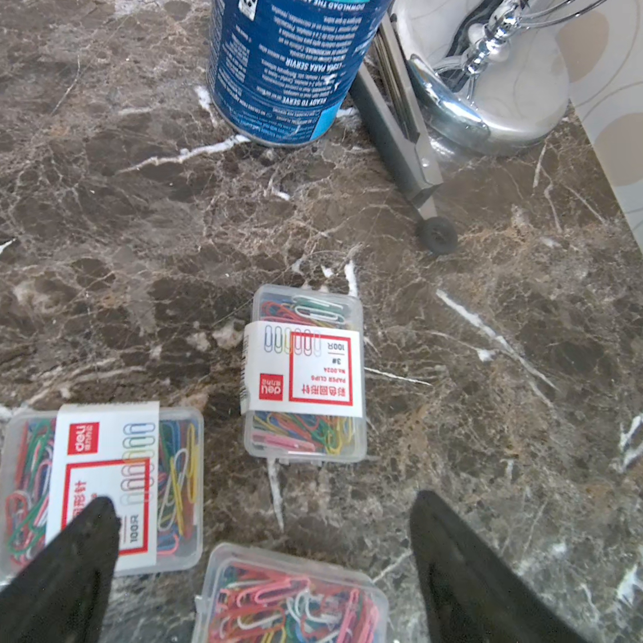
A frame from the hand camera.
### Operator question: how far should I jog the arm left/right and up/down to center on the blue-labelled can? Roughly is fine.
Move the gripper 0.01 meters right and 0.12 meters up.

### Compute the distance along the gripper's forward axis from the finger tips to the blue-labelled can. Roughly is fine.
About 0.13 meters.

